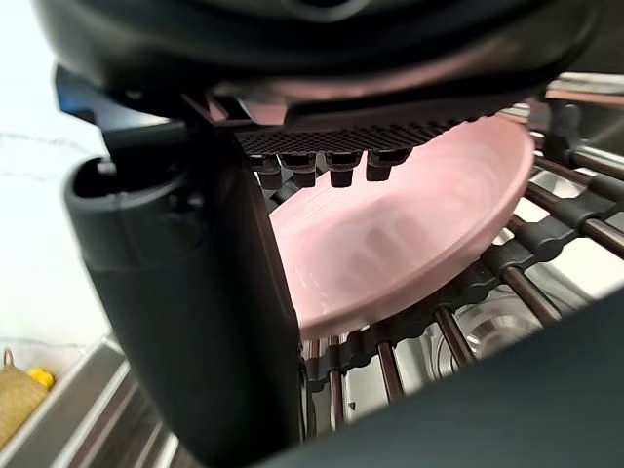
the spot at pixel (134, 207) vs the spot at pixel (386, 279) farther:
the spot at pixel (386, 279)
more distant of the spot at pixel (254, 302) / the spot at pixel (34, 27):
the spot at pixel (34, 27)
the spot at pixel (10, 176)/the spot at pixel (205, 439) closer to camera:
the spot at pixel (205, 439)
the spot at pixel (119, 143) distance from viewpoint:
5.2 centimeters
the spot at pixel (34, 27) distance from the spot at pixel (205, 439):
58.5 centimeters
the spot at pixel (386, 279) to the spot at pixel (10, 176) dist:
67.1 centimeters
